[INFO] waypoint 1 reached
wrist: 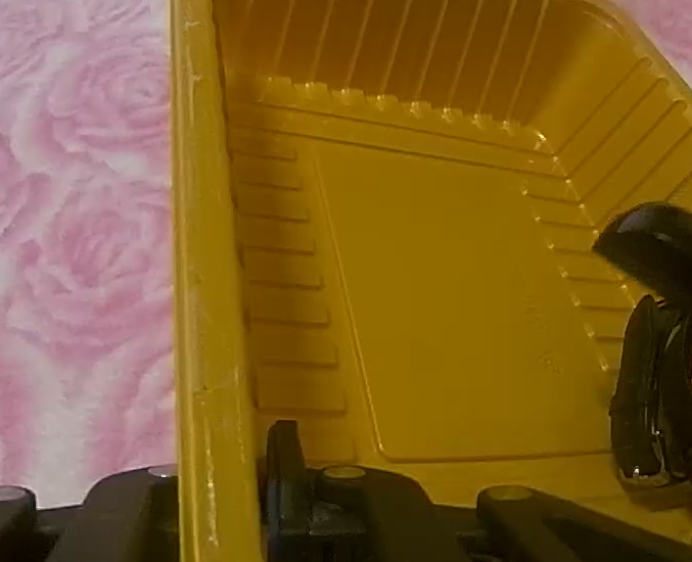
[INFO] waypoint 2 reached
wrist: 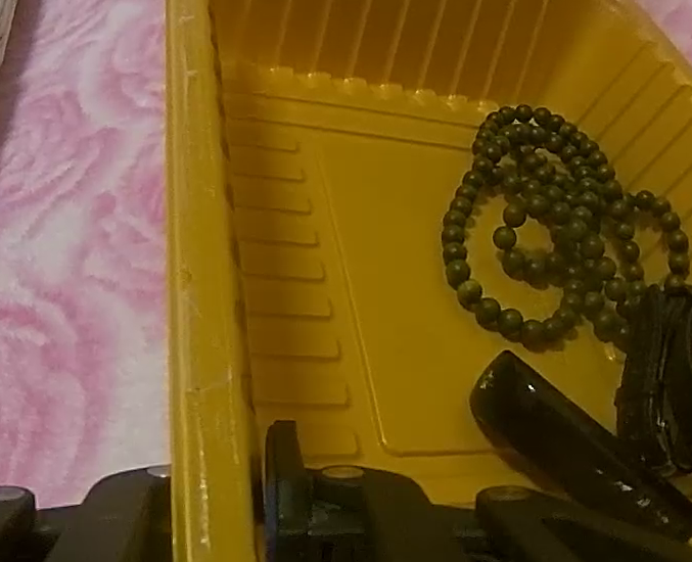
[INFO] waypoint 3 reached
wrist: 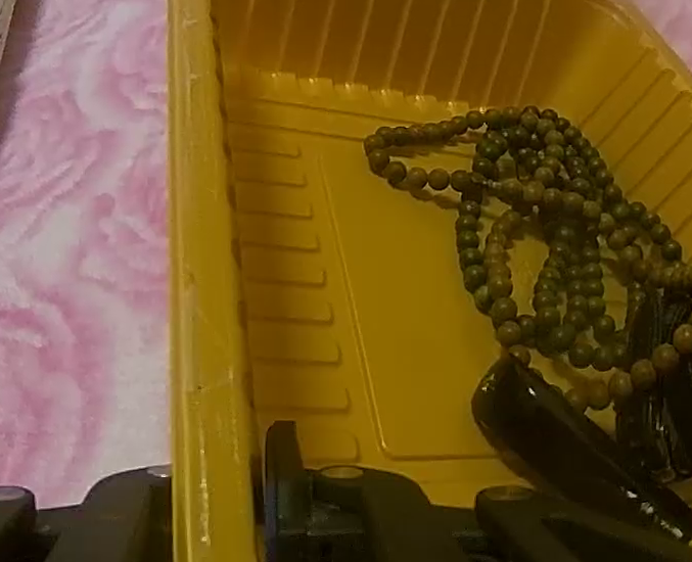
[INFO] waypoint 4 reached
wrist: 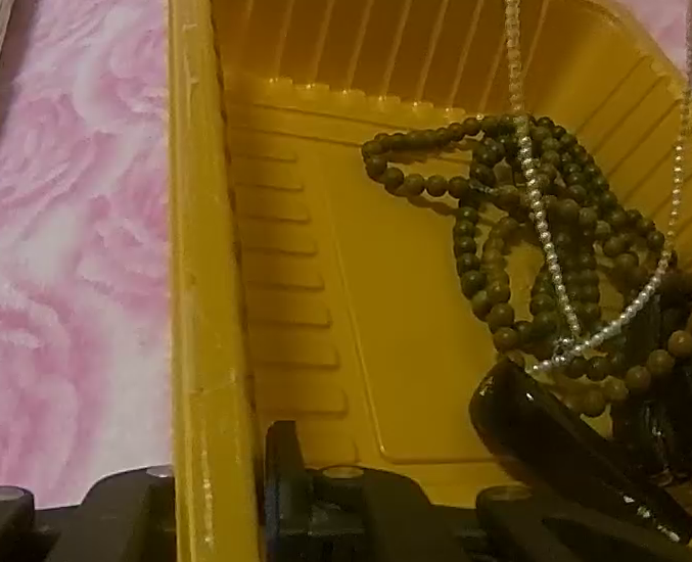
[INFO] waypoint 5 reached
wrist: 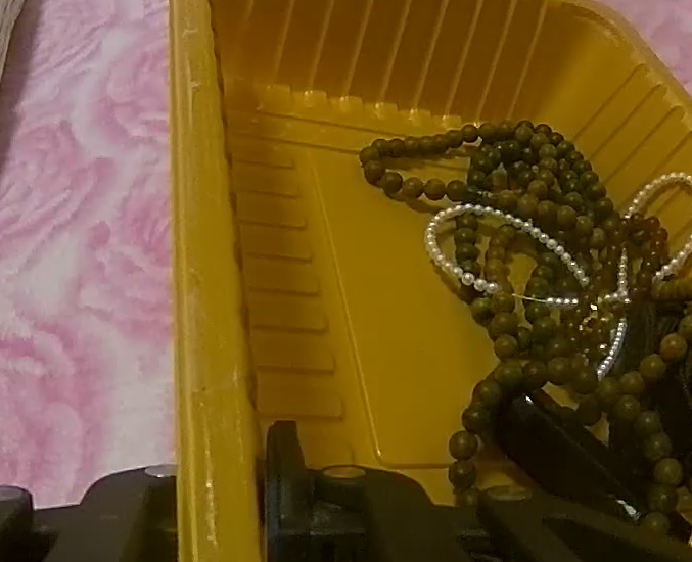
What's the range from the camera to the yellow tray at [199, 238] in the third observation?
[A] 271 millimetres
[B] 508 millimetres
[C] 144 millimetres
[C]
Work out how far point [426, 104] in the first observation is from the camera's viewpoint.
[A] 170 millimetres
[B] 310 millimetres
[B]
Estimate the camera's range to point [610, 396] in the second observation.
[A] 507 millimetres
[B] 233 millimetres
[B]
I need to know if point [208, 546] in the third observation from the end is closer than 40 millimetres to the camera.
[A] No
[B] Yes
[A]
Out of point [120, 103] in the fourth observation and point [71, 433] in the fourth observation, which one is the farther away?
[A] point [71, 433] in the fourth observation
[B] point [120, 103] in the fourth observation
[B]
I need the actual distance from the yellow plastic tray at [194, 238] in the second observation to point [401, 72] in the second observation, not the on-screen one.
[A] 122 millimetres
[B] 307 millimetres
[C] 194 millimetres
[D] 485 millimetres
[C]
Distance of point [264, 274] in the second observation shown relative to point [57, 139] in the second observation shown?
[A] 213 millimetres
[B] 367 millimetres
[A]
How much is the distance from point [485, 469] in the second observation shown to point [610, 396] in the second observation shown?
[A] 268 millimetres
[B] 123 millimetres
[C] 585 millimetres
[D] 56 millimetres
[D]
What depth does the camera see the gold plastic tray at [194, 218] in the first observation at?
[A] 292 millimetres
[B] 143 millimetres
[B]
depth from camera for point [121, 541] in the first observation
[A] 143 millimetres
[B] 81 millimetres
[B]
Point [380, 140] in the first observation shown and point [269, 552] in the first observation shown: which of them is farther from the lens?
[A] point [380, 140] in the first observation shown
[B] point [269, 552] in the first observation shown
[A]
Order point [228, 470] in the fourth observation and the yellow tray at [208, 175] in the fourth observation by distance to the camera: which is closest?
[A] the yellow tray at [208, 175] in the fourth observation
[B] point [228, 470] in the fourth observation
[B]
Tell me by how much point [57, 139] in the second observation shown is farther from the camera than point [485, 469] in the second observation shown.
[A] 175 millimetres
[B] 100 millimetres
[A]
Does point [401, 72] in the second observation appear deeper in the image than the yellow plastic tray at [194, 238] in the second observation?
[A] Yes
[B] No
[A]
